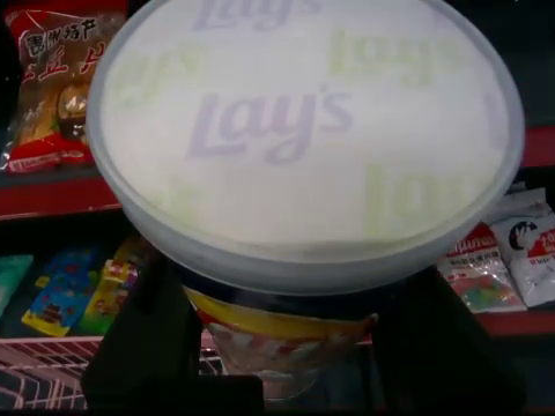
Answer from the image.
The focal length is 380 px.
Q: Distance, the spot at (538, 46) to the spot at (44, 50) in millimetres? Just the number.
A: 644
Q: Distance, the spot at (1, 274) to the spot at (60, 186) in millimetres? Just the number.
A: 623
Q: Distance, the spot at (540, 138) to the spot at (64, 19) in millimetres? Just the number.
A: 585
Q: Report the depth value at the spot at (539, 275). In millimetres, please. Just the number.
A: 708
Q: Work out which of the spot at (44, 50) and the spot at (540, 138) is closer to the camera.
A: spot at (540, 138)
